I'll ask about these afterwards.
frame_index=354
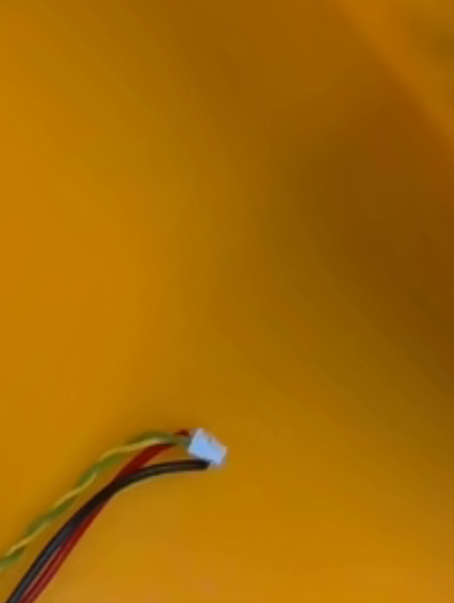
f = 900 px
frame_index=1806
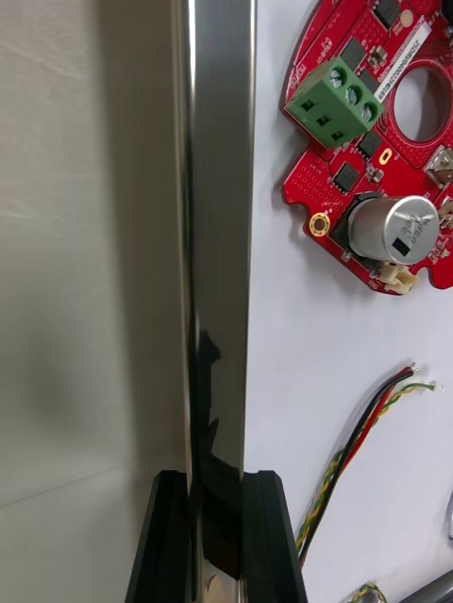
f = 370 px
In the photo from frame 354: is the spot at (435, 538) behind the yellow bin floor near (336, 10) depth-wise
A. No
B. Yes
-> B
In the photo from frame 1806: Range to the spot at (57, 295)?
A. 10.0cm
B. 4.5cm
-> A
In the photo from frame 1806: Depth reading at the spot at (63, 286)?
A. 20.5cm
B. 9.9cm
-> B
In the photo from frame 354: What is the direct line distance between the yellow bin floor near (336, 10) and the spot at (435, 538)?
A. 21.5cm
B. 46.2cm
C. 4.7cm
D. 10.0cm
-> D
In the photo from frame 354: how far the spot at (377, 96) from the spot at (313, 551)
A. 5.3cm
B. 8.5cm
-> B
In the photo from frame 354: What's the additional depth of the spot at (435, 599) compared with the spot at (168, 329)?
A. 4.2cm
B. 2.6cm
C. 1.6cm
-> B
